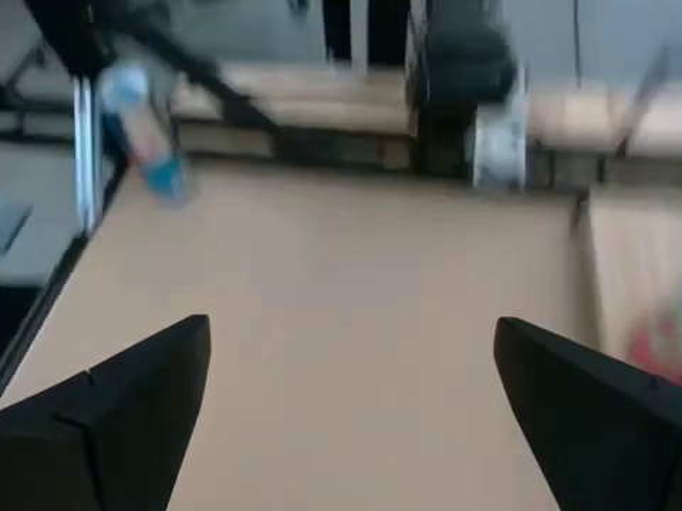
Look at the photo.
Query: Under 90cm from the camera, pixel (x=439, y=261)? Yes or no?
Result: Yes.
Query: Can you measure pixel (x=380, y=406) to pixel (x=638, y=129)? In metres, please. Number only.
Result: 0.392
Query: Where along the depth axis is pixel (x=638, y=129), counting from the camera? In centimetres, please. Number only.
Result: 49.1
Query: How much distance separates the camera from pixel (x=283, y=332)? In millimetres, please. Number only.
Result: 405
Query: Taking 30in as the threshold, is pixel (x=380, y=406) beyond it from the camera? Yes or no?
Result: No.
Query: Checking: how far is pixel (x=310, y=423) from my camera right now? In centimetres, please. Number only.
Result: 36.0
